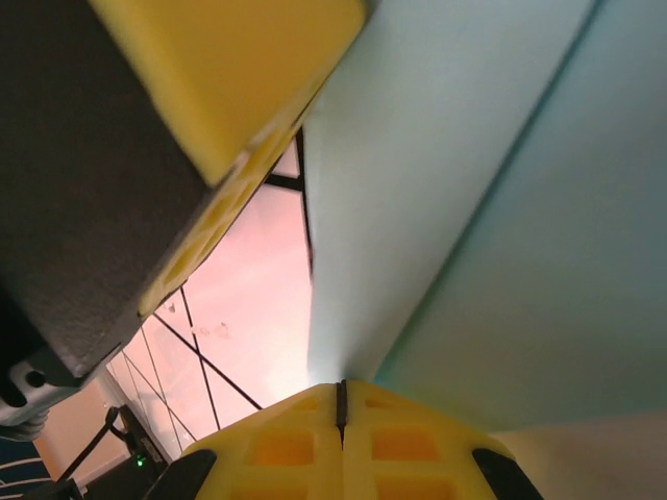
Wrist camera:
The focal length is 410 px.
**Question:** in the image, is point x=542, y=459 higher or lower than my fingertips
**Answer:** lower

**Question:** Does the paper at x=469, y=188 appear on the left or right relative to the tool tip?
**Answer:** right

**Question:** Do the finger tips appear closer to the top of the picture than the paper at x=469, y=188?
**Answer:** no

